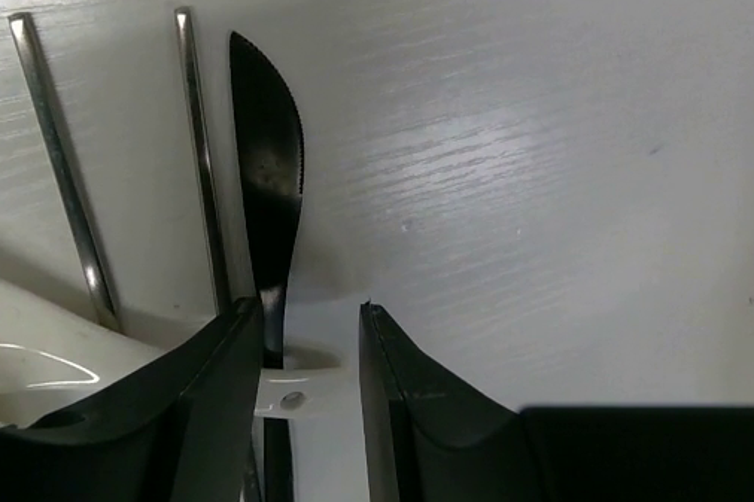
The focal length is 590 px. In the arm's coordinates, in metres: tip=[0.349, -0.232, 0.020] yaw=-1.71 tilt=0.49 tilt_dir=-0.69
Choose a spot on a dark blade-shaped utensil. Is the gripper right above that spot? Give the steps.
Dark blade-shaped utensil: pixel (267, 124)
Going straight down, the gripper lands at: (300, 301)
Offset right in the picture ≈ -0.007 m
Offset up in the picture ≈ 0.049 m
Picture right, in the arm's axes = (cos(yaw), sin(yaw)) = (cos(-1.71), sin(-1.71)) = (-0.139, -0.990)
Picture up, in the arm's axes = (-sin(yaw), cos(yaw)) = (0.990, -0.139)
Move = offset right × picture right + offset up × picture up = -0.007 × (-0.139, -0.990) + 0.049 × (0.990, -0.139) = (0.049, 0.000) m
Target = tip + move = (0.349, -0.232) + (0.049, 0.000) = (0.398, -0.232) m
Length of the move = √(0.049² + 0.000²) = 0.049 m
Lined up (within 0.02 m)? 0.049 ≥ 0.02, so no
